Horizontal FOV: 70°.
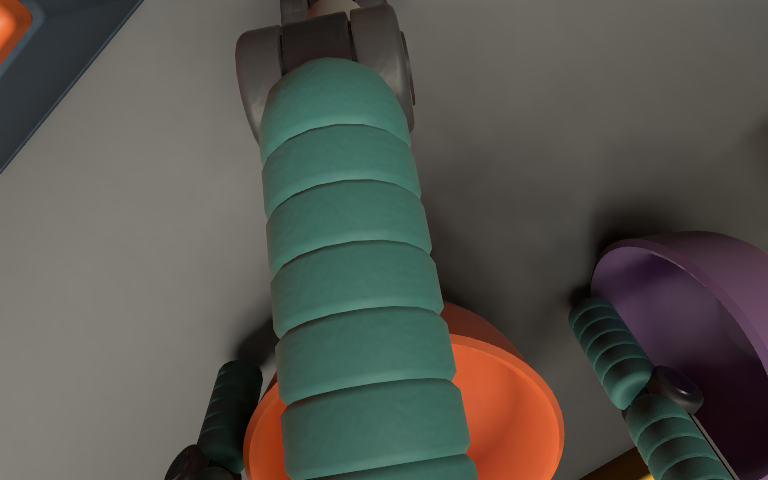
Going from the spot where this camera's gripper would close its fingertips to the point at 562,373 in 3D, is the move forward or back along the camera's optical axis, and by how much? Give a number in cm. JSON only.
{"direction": "forward", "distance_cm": 3.8}

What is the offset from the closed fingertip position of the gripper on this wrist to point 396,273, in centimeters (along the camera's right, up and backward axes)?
(-0.3, 0.4, 13.0)

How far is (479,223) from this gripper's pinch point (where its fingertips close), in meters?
0.030

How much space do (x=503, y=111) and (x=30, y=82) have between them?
0.388 ft

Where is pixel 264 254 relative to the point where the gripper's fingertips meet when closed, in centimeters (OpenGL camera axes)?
(-4.3, 0.2, -0.5)

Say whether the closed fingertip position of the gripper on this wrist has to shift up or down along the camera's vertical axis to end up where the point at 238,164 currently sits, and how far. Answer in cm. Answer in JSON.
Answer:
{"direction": "up", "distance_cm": 2.9}

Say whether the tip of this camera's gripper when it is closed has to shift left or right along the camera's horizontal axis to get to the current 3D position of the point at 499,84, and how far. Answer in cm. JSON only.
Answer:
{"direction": "right", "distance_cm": 3.0}

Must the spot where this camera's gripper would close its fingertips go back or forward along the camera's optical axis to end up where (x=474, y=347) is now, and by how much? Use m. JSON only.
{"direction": "back", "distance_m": 0.031}

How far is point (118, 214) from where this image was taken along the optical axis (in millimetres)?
171

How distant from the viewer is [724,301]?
5.27 inches

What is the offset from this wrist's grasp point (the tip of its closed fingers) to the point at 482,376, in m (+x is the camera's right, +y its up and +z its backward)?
(0.031, -0.042, -0.018)

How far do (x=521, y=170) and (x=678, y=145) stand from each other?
49mm

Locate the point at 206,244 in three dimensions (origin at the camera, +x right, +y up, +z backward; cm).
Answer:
(-5.7, -0.1, -17.8)

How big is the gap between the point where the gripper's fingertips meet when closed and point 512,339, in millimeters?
60

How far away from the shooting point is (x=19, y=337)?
191mm

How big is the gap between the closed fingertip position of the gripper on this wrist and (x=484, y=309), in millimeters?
43

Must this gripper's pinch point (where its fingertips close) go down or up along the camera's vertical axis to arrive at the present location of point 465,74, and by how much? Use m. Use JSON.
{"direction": "up", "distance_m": 0.053}

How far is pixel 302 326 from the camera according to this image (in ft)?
0.150

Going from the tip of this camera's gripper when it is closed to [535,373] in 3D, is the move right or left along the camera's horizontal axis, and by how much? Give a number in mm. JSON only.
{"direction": "right", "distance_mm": 38}

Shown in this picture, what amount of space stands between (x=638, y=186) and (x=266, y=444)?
0.142 metres
